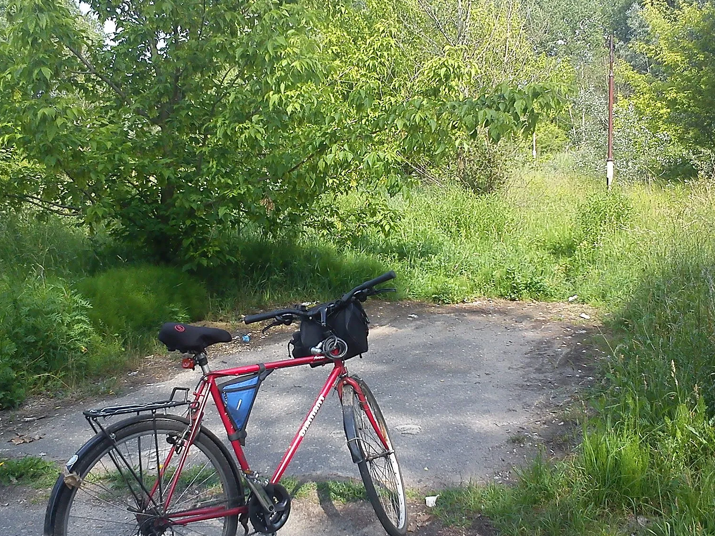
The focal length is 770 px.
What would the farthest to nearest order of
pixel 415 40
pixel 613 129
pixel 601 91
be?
pixel 601 91
pixel 613 129
pixel 415 40

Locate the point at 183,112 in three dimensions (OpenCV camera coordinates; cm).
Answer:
(-183, -163, 807)

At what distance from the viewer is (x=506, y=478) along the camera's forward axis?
453 centimetres

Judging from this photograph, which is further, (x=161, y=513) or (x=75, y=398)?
(x=75, y=398)

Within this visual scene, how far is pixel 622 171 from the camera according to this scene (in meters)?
21.0

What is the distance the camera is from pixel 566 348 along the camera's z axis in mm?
7402

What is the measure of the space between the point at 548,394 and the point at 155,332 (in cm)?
383

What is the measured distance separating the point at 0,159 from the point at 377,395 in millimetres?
4695

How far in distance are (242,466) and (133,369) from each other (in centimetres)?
389

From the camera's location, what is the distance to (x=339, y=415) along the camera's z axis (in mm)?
5649

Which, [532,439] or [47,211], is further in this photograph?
[47,211]

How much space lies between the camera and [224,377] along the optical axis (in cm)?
331

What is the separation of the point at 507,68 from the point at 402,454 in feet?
43.8

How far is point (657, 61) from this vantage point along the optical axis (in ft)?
78.4

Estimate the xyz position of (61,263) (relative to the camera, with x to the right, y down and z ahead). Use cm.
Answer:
(-316, -5, 818)

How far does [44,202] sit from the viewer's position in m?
8.37

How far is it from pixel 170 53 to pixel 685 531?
6733 millimetres

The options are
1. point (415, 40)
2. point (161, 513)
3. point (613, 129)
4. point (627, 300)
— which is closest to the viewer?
point (161, 513)

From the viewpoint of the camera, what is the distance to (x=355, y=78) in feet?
31.0

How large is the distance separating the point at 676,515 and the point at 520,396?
2544mm

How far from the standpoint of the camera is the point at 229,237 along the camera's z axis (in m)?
9.40

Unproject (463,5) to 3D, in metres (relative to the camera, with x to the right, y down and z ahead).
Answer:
(2.32, -5.75, 16.91)

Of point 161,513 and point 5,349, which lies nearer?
point 161,513
